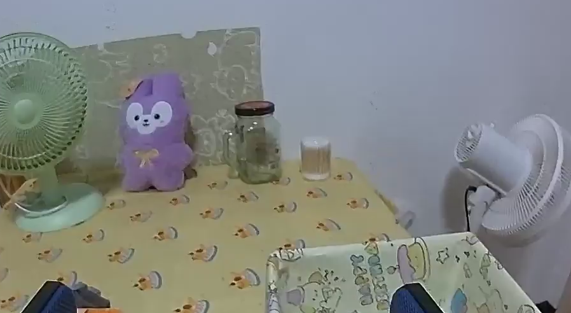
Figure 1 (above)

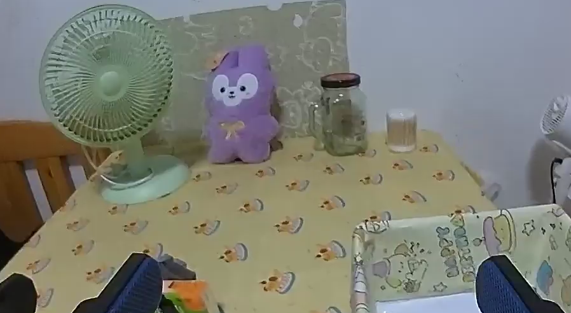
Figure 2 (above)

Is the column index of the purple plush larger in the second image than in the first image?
Yes.

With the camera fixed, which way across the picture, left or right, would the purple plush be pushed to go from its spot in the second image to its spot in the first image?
Left.

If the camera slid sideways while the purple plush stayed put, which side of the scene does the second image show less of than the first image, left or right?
Right.

